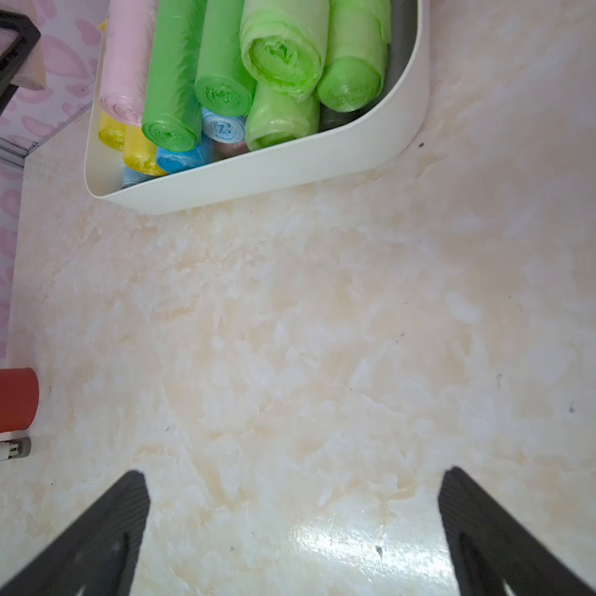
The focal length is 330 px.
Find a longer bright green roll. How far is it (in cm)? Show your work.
Position in the image: (283, 118)
Edges: (248, 116), (317, 128)
Size in pixels = √((317 - 248)² + (128 - 116)²) = 70 px
True size ≈ 5.0 cm
Distance = focal length · true size / size in pixels = 330 · 5.0 / 70 = 23.6 cm
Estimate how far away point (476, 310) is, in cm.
23.2
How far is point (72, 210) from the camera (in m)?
0.54
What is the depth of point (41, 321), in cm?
54.8
